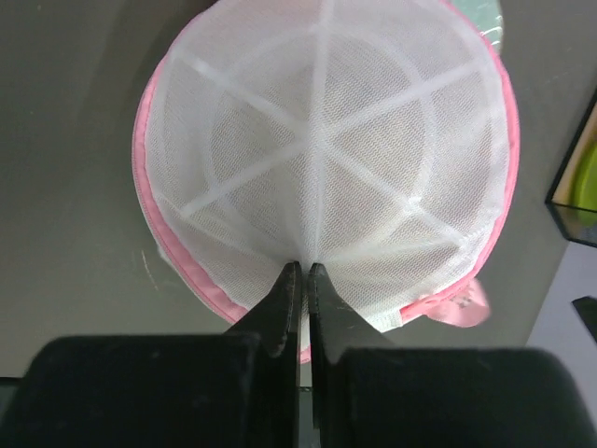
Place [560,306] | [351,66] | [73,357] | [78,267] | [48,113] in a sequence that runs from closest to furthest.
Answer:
[73,357] < [351,66] < [48,113] < [78,267] < [560,306]

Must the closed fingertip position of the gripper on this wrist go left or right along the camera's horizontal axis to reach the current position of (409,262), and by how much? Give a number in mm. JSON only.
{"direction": "right", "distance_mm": 40}

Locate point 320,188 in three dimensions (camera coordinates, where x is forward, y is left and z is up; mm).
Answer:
(131, -6, 13)

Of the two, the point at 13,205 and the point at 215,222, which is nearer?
the point at 215,222

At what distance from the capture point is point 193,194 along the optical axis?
139 mm

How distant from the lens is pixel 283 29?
0.132 m

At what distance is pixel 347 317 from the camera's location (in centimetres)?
8.9

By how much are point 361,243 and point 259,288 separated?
1.72 inches

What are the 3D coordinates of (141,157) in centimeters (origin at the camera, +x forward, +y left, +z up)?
(14.7, 6.6, 2.7)

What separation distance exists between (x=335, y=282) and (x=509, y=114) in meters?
0.093

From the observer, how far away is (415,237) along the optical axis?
13.7cm

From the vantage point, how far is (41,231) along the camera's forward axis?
17.2cm

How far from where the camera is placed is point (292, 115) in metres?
0.128

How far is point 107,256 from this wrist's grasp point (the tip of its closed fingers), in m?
0.115

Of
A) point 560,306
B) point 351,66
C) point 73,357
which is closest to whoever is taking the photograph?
point 73,357

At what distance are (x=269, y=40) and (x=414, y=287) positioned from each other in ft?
0.353

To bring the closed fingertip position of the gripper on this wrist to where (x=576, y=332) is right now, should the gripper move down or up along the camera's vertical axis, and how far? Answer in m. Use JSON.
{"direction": "down", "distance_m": 0.178}

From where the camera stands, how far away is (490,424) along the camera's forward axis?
0.029 metres

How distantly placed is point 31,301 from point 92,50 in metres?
0.124

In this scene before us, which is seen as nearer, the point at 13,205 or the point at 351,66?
the point at 351,66

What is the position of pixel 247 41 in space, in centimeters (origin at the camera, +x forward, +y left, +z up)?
(13.4, 2.1, 6.8)

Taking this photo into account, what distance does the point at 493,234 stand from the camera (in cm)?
14.4

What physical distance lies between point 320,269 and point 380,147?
49 mm

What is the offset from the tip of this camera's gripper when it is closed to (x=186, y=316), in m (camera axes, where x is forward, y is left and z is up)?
(0.083, 0.076, -0.040)

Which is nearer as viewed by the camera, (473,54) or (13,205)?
(473,54)

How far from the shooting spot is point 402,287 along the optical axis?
14.2 cm

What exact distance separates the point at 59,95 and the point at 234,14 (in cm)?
9.0
